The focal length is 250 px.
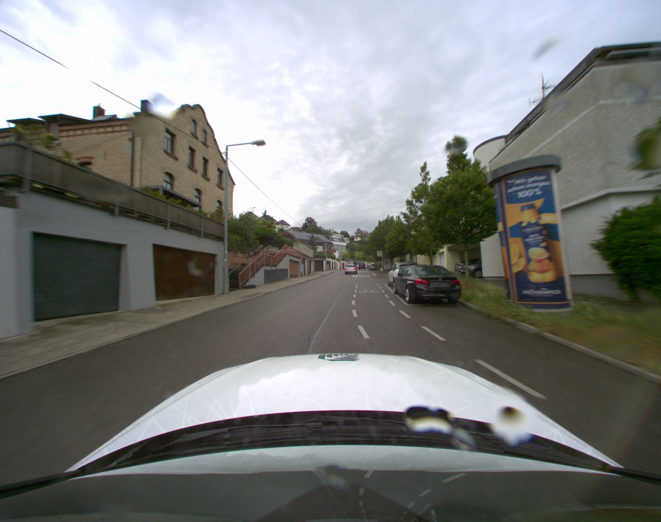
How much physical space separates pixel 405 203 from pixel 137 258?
1539cm

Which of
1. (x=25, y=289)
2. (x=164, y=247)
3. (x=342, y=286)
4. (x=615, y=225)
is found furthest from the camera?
(x=342, y=286)

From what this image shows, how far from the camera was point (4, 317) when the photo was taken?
5490mm

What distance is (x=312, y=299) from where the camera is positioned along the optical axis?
10.6m

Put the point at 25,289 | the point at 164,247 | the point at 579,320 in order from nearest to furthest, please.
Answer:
1. the point at 579,320
2. the point at 25,289
3. the point at 164,247

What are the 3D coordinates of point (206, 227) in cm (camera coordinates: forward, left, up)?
(1276, 665, 160)

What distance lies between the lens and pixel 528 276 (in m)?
6.32

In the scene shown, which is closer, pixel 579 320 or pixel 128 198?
pixel 579 320

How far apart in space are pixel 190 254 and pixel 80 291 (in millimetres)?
4989

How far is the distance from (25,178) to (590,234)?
1685 centimetres

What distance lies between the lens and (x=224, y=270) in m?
13.9

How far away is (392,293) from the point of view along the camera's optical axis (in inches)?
479

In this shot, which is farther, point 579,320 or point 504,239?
point 504,239

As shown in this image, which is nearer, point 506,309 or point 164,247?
point 506,309

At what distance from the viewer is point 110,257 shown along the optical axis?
27.1ft

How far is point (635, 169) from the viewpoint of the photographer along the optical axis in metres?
3.68

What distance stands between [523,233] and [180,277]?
13.0 meters

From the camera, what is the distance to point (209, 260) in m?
13.4

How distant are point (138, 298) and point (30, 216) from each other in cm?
359

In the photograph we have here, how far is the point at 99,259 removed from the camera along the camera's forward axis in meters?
7.93

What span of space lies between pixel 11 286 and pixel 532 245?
40.7 ft

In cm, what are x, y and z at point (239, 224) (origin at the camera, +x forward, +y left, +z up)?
(2215, 859, 311)

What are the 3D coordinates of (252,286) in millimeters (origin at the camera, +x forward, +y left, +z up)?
(16461, 5506, -1759)
